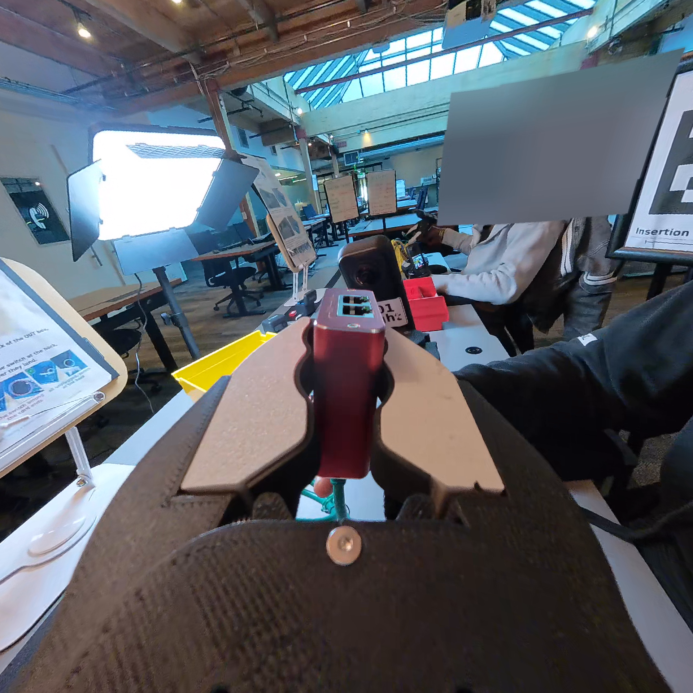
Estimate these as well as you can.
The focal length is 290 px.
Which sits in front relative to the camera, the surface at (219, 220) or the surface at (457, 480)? It's the surface at (457, 480).
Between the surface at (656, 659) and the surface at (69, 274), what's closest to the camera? The surface at (656, 659) is closer.
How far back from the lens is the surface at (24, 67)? 3.629 metres.
